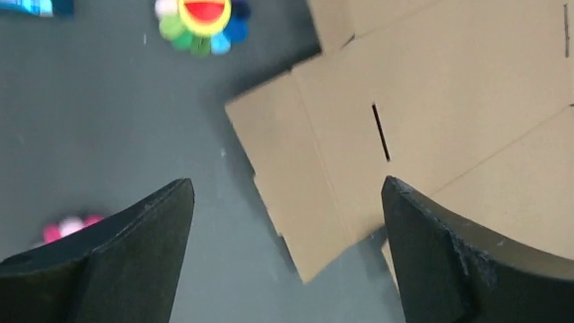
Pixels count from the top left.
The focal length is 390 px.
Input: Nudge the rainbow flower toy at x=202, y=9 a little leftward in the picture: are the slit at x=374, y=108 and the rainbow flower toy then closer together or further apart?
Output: Further apart
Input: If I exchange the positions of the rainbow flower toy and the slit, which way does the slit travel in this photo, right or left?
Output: Left
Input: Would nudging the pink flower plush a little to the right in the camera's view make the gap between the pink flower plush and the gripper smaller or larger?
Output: Smaller
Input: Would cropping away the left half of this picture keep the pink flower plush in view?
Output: No
